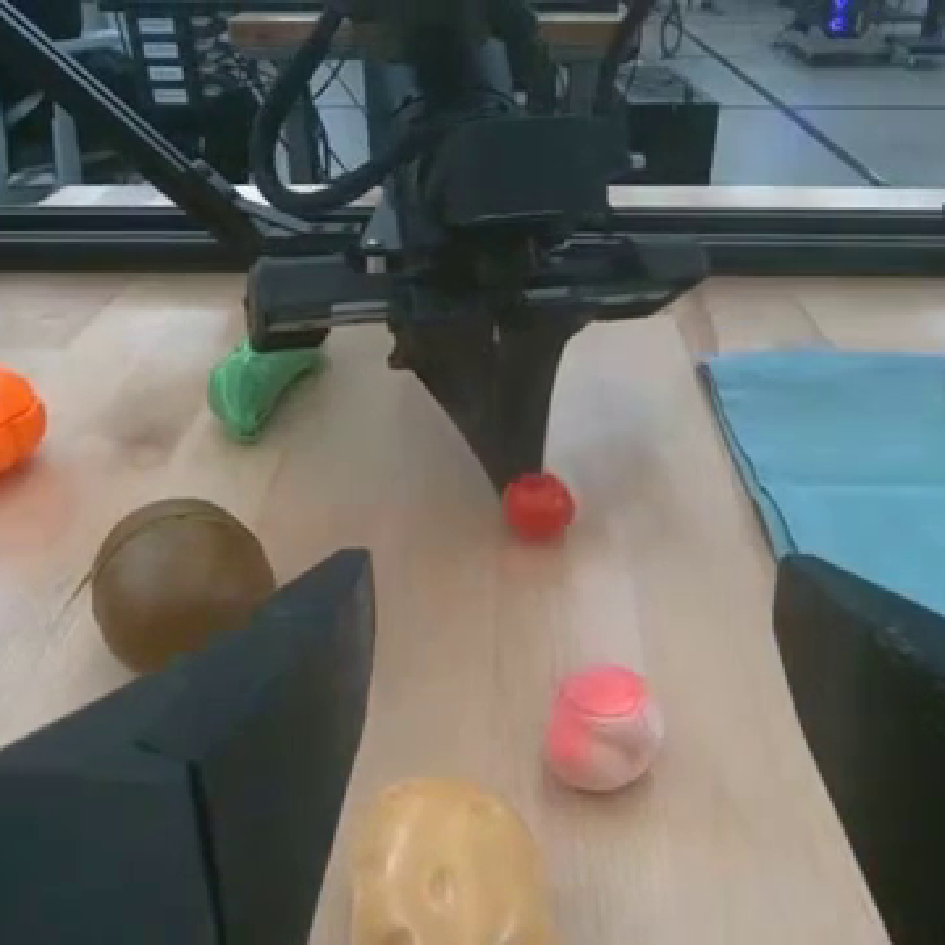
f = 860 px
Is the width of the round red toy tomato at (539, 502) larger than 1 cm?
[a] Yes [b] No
a
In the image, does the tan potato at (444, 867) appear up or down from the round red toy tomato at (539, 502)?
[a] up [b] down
b
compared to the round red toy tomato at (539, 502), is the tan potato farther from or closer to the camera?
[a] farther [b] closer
b
